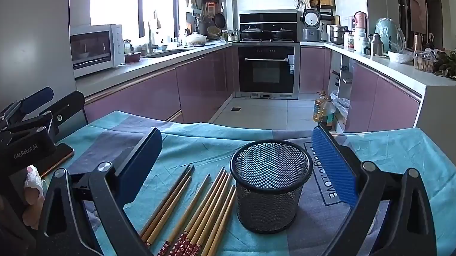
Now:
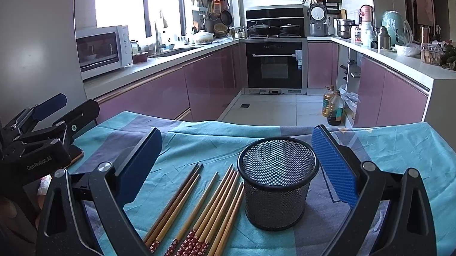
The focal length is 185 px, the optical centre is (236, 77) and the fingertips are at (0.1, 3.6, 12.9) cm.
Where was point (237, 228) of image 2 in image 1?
[229, 231]
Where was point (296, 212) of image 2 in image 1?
[289, 215]
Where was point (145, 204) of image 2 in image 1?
[136, 205]
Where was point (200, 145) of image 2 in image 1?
[192, 147]
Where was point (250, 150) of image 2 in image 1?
[243, 152]
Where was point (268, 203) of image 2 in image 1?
[260, 205]
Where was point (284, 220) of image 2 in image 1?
[277, 223]
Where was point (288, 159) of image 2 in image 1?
[280, 162]
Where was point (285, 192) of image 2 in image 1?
[278, 194]
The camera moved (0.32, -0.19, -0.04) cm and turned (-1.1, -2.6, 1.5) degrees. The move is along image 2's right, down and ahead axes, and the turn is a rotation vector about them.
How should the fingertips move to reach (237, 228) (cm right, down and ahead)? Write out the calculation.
Same point in image 1: (229, 231)
Lens distortion: too large to triangulate
Depth ≈ 17.8 cm
Right of the camera ≈ 0.1 cm
Down from the camera ≈ 19.4 cm
Offset = (right, down, depth) − fingertips = (0.1, 19.4, 17.8) − (0.1, 3.6, 12.9) = (0.0, 15.8, 4.9) cm
Between the fingers? no
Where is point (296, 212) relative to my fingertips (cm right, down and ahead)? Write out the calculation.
Same point in image 1: (289, 215)
Lens distortion: too large to triangulate
Depth ≈ 16.8 cm
Right of the camera ≈ 7.2 cm
Down from the camera ≈ 16.1 cm
Offset = (right, down, depth) − fingertips = (7.2, 16.1, 16.8) − (0.1, 3.6, 12.9) = (7.1, 12.5, 3.9) cm
Between the fingers? no
